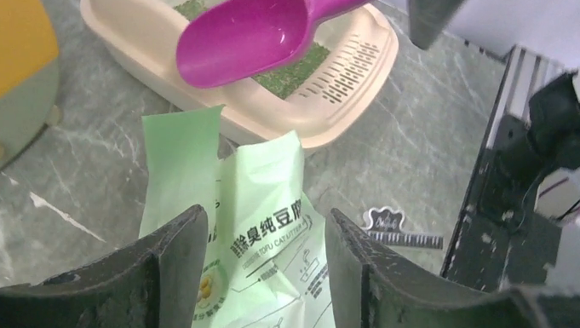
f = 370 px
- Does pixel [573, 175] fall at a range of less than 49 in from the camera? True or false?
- true
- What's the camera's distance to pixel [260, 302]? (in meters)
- approximately 0.262 m
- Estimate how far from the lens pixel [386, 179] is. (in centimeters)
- approximately 48.0 cm
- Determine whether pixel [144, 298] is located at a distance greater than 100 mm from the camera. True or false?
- false
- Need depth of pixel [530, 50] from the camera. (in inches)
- approximately 26.9 in
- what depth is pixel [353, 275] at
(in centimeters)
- approximately 9.2 cm
